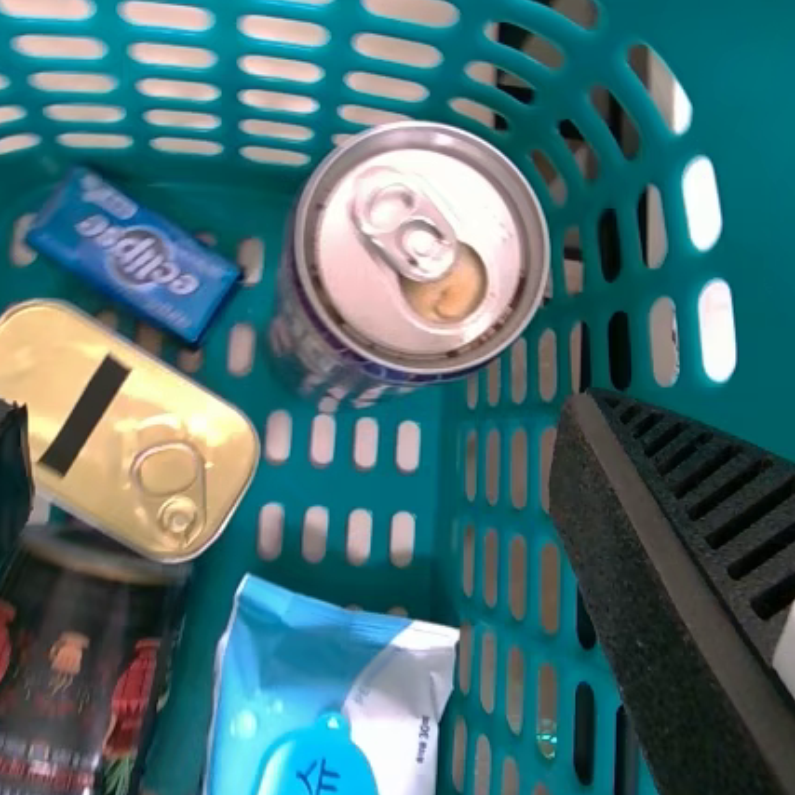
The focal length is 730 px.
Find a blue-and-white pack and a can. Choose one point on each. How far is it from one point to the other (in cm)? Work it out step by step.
Blue-and-white pack: at (330, 693), depth ≈ 23.8 cm
Can: at (56, 697), depth ≈ 21.4 cm
Offset across the image ≈ 8.1 cm
Depth offset = 23.8 - 21.4 = 2.4 cm
Total distance = √(offset across the image² + depth offset²) = √(8.1² + 2.4²) = 8.4 cm
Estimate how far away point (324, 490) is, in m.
0.297
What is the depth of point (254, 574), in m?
0.288
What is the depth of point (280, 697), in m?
0.235
